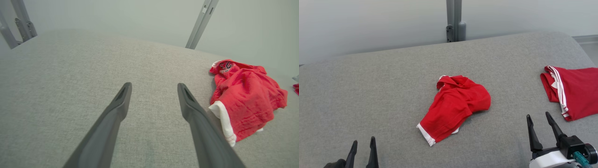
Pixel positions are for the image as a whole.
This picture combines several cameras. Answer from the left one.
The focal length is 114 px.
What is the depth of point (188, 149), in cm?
16.4
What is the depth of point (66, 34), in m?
0.345
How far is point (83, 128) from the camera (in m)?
0.154
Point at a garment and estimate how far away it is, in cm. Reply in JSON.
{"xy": [245, 98], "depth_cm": 17.8}
